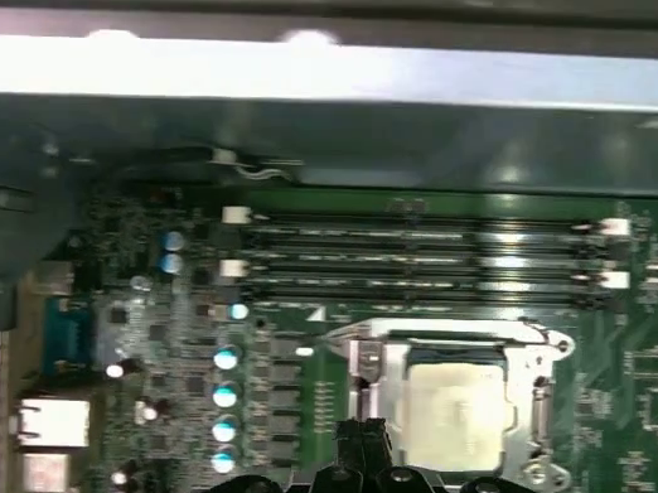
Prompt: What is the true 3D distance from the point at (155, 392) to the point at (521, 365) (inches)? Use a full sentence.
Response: The Euclidean distance from the point at (155, 392) to the point at (521, 365) measures 6 inches.

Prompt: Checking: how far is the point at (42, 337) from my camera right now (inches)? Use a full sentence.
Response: The distance from the camera to the point at (42, 337) is 7 inches.

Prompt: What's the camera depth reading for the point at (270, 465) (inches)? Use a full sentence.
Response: In this image, the depth of the point at (270, 465) is roughly 8 inches.

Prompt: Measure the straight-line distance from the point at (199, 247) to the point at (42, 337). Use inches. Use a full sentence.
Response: The actual distance between the point at (199, 247) and the point at (42, 337) is close to 3 inches.

